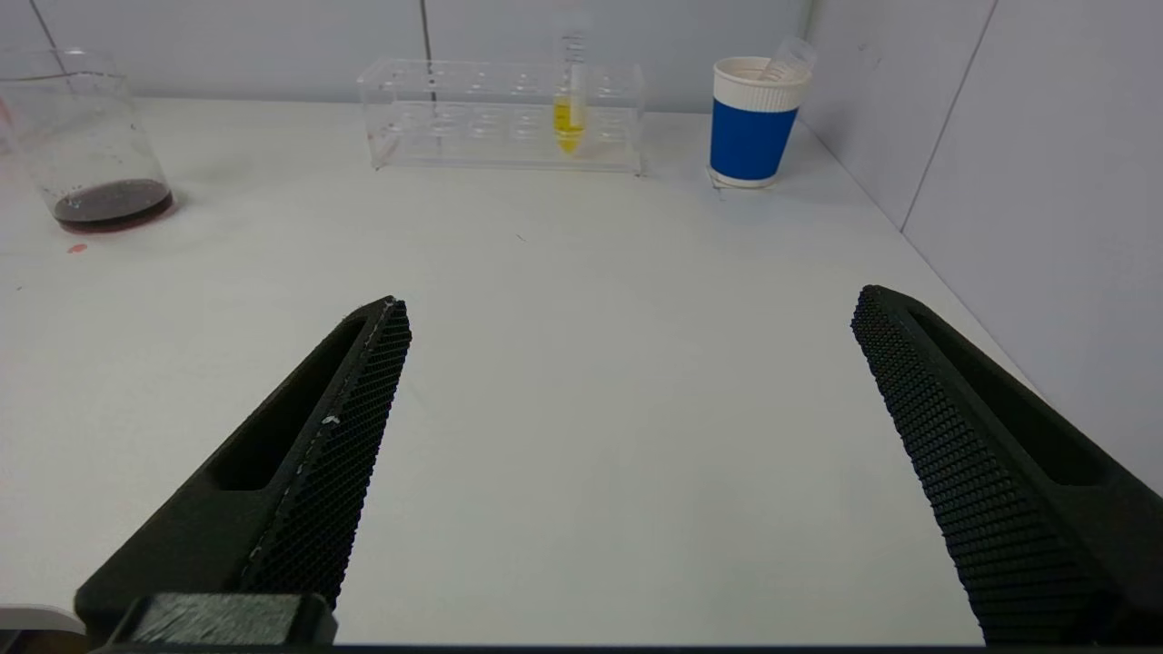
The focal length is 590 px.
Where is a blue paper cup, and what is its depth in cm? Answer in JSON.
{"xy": [757, 103], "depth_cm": 45.6}
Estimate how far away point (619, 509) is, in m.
0.253
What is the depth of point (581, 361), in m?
0.327
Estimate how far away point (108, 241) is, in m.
0.407
